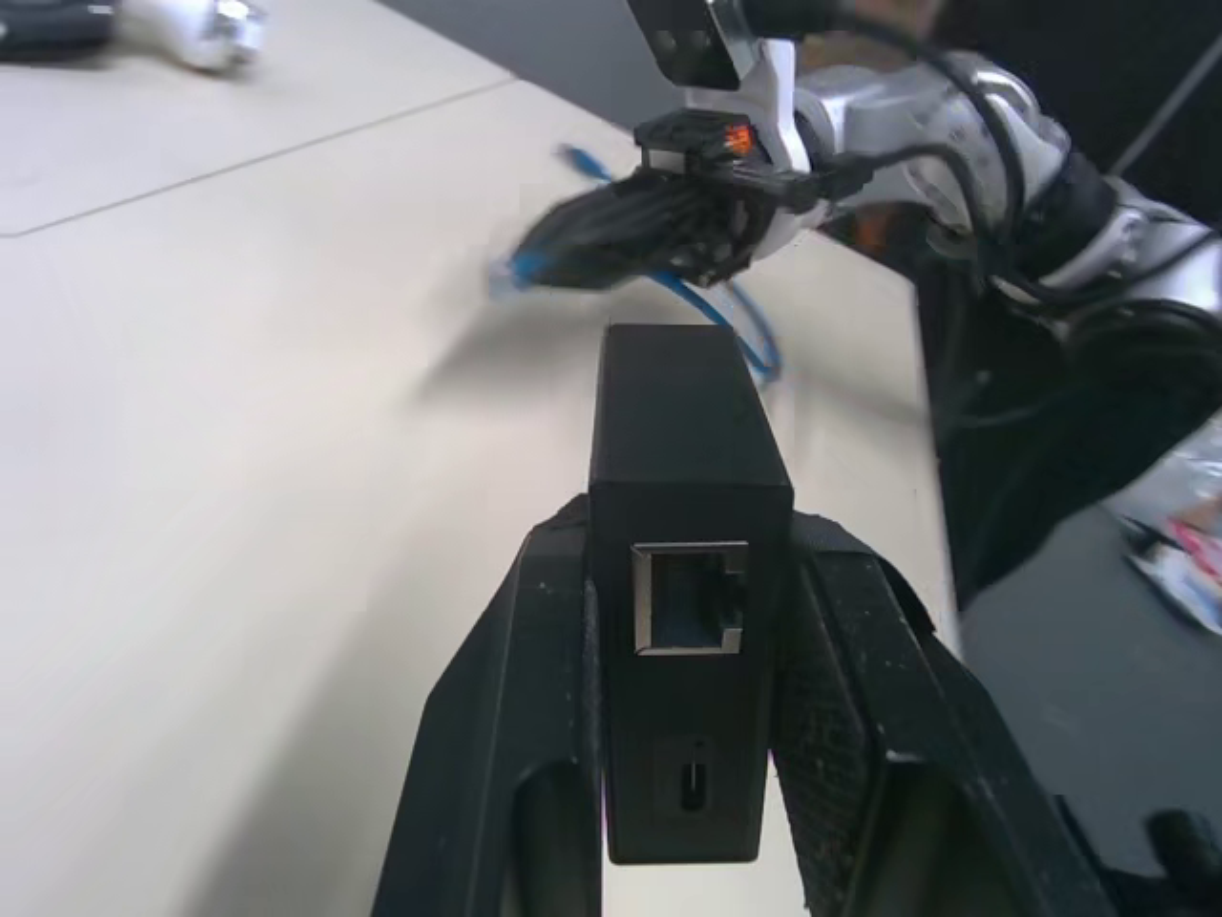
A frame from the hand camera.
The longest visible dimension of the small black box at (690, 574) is 7 centimetres.
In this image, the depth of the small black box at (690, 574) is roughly 8 centimetres.
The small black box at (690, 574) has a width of 2 centimetres.
